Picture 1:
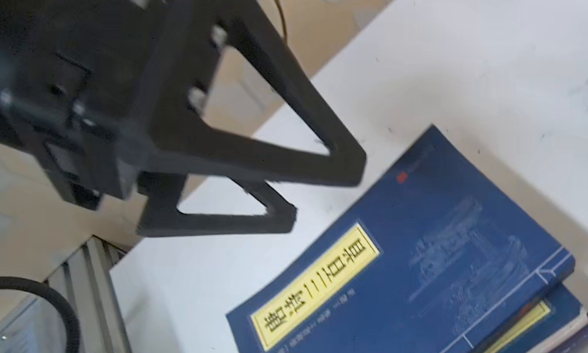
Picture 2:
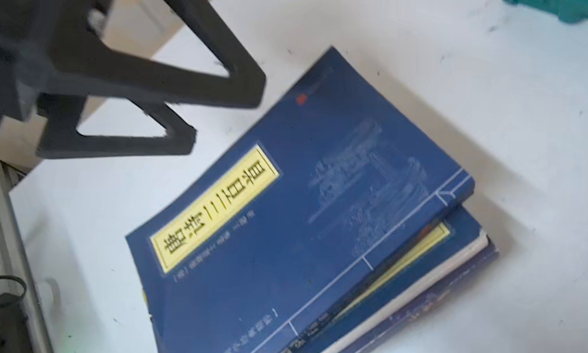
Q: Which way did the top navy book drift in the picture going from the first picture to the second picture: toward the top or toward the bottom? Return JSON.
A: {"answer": "toward the top"}
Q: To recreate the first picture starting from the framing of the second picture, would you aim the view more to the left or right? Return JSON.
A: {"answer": "left"}
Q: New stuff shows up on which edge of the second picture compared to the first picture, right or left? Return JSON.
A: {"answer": "right"}
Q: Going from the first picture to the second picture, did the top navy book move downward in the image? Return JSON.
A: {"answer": "no"}
